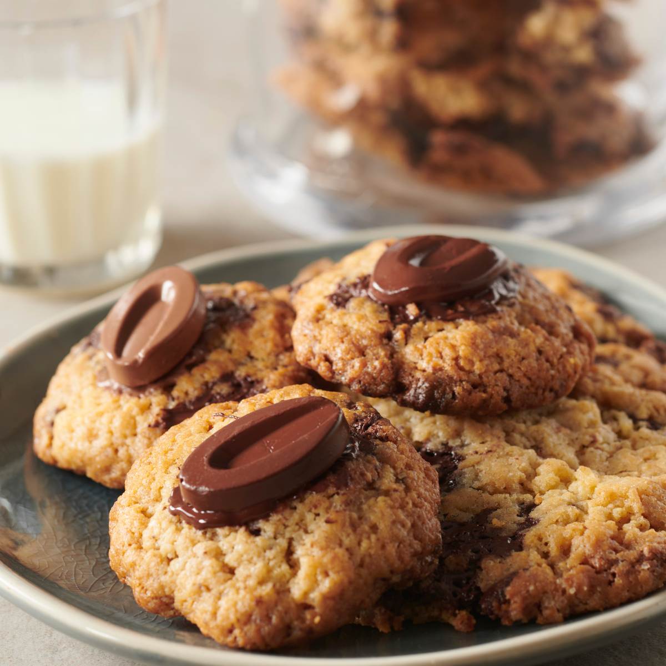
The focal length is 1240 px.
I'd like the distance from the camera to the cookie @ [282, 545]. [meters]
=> Approx. 0.238 m.
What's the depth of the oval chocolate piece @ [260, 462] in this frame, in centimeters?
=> Approx. 24.0 cm.
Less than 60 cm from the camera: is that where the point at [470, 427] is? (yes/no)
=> Yes.
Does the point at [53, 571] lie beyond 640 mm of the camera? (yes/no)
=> No.
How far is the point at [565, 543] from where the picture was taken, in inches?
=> Approx. 9.8 in.
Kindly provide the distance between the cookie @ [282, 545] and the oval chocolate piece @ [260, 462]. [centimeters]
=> Approx. 1.6 cm.
